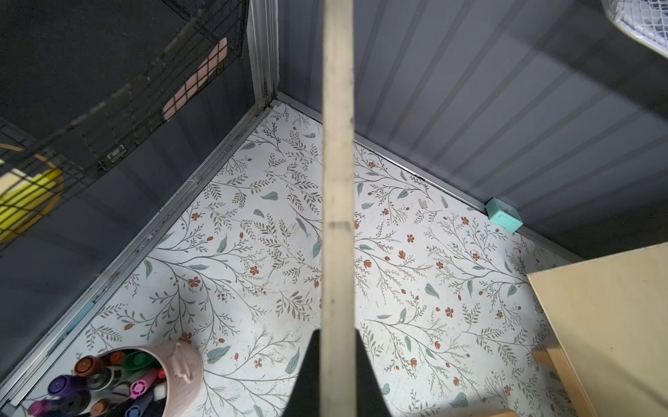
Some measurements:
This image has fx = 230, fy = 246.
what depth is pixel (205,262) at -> 38.6 cm
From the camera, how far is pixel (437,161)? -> 53.4 cm
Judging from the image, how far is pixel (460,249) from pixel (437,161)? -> 18.9 cm
